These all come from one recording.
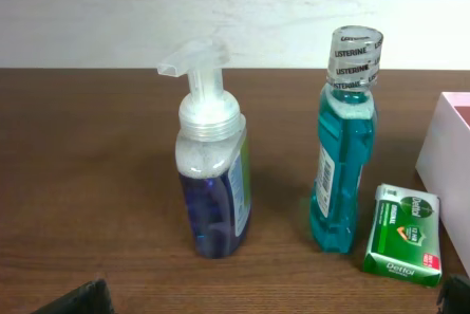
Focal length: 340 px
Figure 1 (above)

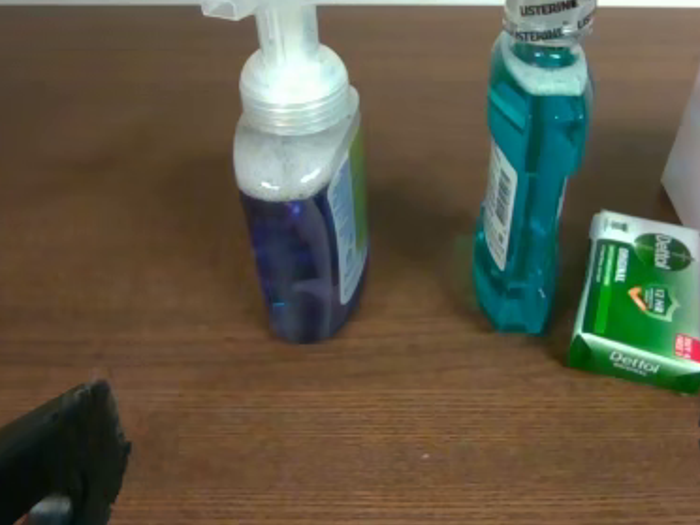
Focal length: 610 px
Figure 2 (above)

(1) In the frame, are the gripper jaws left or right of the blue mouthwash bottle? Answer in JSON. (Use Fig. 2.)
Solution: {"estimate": "left"}
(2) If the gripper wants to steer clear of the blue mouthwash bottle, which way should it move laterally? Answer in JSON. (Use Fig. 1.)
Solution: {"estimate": "left"}
